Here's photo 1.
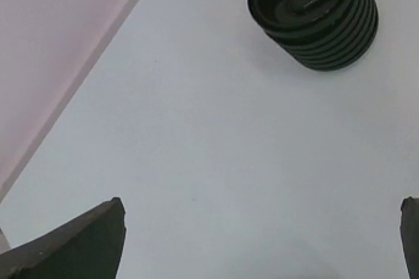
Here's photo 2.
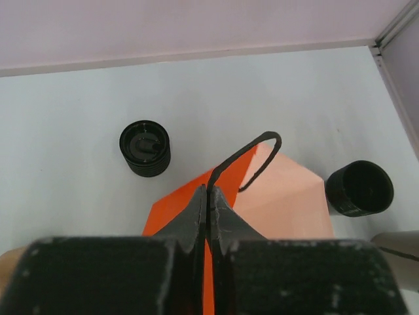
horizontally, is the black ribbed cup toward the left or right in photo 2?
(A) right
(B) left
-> (B) left
